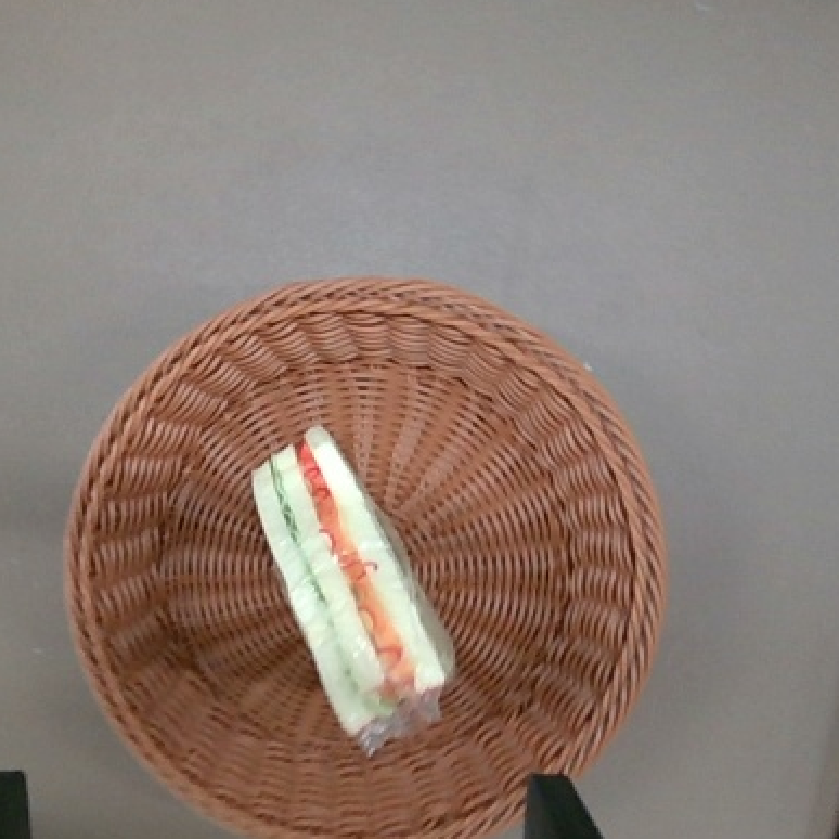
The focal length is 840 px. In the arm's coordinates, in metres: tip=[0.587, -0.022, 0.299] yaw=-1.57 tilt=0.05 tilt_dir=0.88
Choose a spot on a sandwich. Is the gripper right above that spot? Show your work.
Sandwich: at (352, 595)
Going straight down, the gripper lands at: (335, 573)
Gap right in the image ≈ 0.007 m
Gap up in the image ≈ -0.008 m
Image right, in the arm's axes = (cos(yaw), sin(yaw)) = (cos(-1.57), sin(-1.57)) = (0.001, -1.000)
Image up, in the arm's axes = (-sin(yaw), cos(yaw)) = (1.000, 0.001)
Move = gap right × image right + gap up × image up = 0.007 × (0.001, -1.000) + (-0.008) × (1.000, 0.001) = (-0.008, -0.007) m
Goal = tip + move = (0.587, -0.022) + (-0.008, -0.007) = (0.579, -0.029) m
Length of the move = √((-0.008)² + (-0.007)²) = 0.011 m
Lined up (within 0.02 m)? 0.011 < 0.02, so yes
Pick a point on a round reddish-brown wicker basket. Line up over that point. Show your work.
Round reddish-brown wicker basket: at (558, 439)
Going straight down, the gripper lands at: (335, 573)
Gap right in the image ≈ 0.108 m
Gap up in the image ≈ 0.055 m
Image right, in the arm's axes = (cos(yaw), sin(yaw)) = (cos(-1.57), sin(-1.57)) = (0.001, -1.000)
Image up, in the arm's axes = (-sin(yaw), cos(yaw)) = (1.000, 0.001)
Move = gap right × image right + gap up × image up = 0.108 × (0.001, -1.000) + 0.055 × (1.000, 0.001) = (0.055, -0.108) m
Goal = tip + move = (0.587, -0.022) + (0.055, -0.108) = (0.642, -0.130) m
Length of the move = √(0.055² + (-0.108)²) = 0.121 m
Lined up before the move (within 0.02 m)? 0.121 ≥ 0.02, so no
